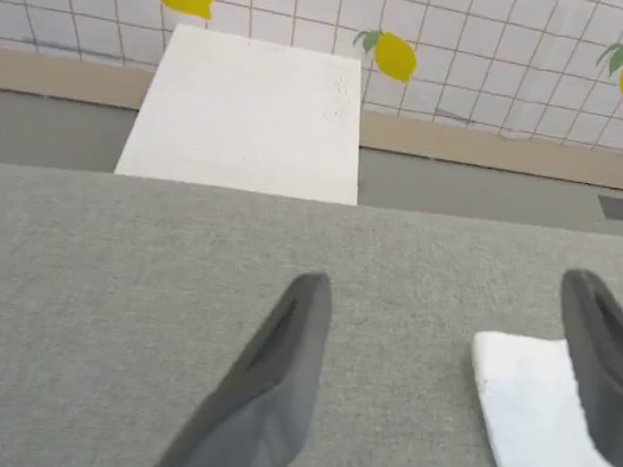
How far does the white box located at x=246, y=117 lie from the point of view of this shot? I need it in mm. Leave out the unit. 651
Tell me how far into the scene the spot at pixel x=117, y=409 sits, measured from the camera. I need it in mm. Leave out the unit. 202
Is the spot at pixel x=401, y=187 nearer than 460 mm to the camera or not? No
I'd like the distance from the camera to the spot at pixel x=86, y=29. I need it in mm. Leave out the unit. 756
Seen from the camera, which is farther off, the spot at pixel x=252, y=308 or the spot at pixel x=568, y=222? spot at pixel x=568, y=222
